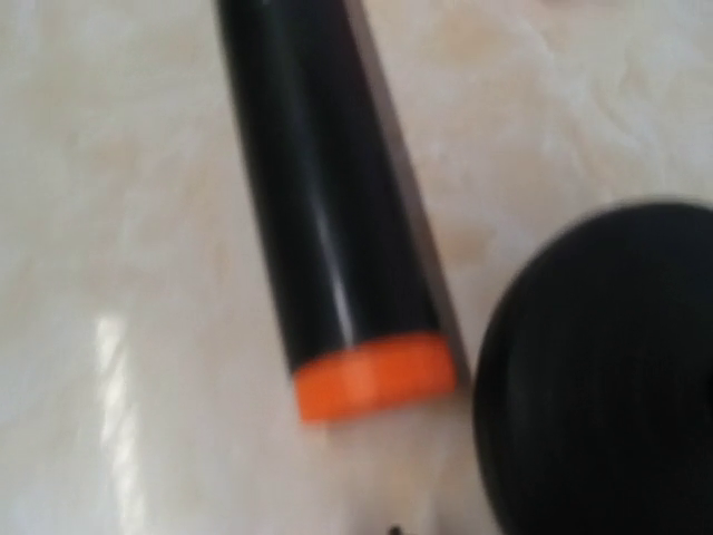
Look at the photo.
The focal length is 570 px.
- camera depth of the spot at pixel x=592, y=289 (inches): 4.8
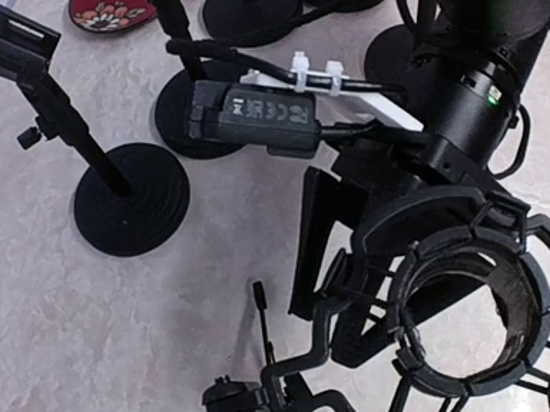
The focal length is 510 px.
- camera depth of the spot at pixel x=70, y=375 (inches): 15.4
